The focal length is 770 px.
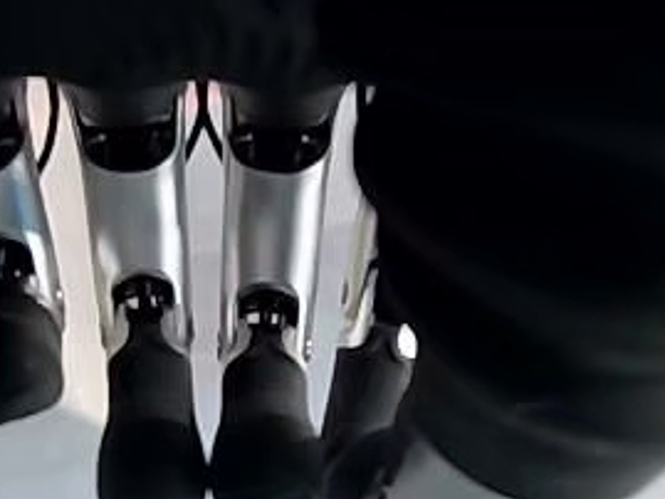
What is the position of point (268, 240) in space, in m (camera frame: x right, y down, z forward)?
(-0.011, -0.001, 0.137)

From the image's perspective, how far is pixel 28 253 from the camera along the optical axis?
0.128 meters

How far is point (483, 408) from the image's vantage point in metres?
0.079

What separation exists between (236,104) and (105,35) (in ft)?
0.130

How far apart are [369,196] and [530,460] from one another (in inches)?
1.26

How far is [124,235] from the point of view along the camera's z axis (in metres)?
0.144

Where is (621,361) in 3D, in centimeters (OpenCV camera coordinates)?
(2.4, 1.0, 6.8)

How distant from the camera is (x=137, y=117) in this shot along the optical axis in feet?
0.414

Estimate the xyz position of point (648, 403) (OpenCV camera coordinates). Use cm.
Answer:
(2.8, 1.4, 7.1)

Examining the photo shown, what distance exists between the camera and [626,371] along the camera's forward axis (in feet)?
0.226

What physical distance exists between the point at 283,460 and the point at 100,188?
5.9 centimetres

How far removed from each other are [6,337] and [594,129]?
0.094 m

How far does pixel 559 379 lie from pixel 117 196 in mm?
93

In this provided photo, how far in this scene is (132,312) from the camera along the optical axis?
0.477 feet

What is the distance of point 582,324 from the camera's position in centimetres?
6.6

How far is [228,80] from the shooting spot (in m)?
0.089

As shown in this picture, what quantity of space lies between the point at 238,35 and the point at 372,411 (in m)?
0.072

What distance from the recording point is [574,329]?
0.219 feet
